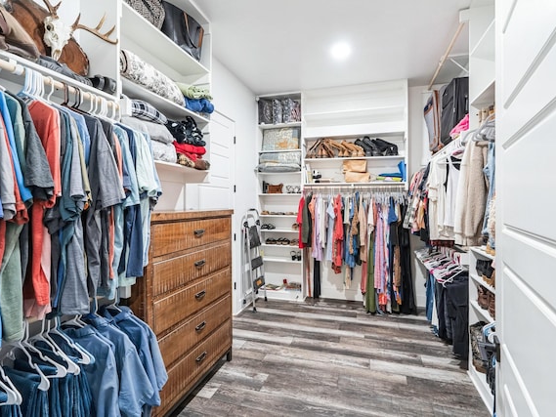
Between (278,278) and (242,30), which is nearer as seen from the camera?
(242,30)

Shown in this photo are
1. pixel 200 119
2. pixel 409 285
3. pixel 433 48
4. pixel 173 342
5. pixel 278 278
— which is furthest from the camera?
pixel 278 278

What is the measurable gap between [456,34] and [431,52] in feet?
1.80

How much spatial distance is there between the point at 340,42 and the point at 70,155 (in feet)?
8.05

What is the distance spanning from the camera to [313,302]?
13.0 feet

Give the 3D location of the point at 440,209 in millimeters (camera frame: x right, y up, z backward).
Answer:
(1296, -8, -2367)

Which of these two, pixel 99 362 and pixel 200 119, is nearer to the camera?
pixel 99 362

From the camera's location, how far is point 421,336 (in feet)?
9.47

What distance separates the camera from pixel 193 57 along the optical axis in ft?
7.56

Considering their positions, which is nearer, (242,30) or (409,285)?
(242,30)

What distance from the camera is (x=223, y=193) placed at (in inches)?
130

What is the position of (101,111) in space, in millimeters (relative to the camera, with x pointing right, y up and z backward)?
(-837, 459, -1437)

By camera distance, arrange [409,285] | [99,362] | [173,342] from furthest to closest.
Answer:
[409,285] → [173,342] → [99,362]

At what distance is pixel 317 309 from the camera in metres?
3.71

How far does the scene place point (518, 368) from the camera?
674mm

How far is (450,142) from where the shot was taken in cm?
258

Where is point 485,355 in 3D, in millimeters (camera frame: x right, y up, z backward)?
(697, -496, -994)

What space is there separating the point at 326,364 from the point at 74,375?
1.78 metres

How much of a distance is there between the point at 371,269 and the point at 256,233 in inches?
58.2

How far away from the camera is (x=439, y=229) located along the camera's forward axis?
7.54 feet

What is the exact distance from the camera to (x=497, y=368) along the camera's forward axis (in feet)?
2.86

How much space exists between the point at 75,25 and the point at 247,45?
1.64 m

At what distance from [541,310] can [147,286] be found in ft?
5.08
